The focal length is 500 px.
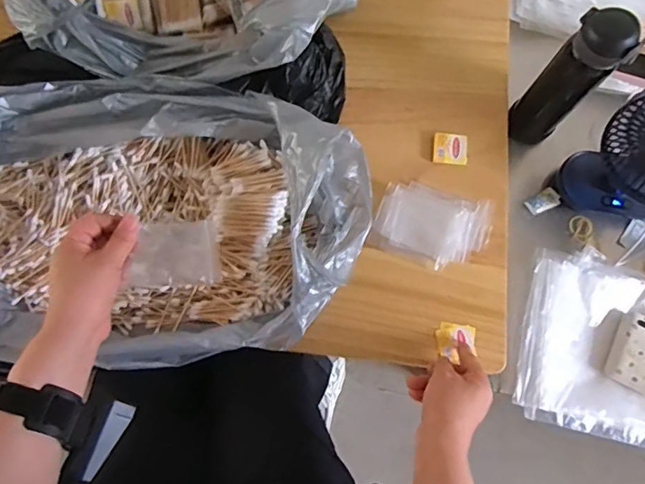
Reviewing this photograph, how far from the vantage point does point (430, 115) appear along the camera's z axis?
2.291 ft

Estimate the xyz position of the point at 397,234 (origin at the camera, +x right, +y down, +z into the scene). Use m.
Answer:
(0.094, -0.009, 0.638)

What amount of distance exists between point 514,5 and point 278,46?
1.309 ft

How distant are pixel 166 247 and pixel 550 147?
1.876 ft

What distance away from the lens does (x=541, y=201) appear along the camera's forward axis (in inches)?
28.34

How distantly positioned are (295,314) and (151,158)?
275 millimetres

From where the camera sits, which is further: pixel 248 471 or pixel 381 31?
pixel 381 31

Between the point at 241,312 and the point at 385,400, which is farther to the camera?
the point at 385,400

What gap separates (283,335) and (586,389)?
1.280 feet

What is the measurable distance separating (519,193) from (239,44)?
46.5 centimetres

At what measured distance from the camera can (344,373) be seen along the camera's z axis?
1077 millimetres

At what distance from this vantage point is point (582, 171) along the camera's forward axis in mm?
713

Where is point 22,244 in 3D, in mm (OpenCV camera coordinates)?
(-358, 3, 586)

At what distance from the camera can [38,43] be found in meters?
0.648

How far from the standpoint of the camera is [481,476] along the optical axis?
102.3 centimetres

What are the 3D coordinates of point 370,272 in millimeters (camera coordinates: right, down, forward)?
(61, 39, 636)

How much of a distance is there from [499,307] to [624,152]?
252mm

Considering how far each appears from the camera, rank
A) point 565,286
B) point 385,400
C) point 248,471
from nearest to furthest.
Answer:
point 248,471 → point 565,286 → point 385,400

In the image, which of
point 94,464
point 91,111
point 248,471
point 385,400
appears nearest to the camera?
point 94,464

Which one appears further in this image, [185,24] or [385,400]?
[385,400]

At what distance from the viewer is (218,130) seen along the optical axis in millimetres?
598

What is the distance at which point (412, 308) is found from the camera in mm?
624

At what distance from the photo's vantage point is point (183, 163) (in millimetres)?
615
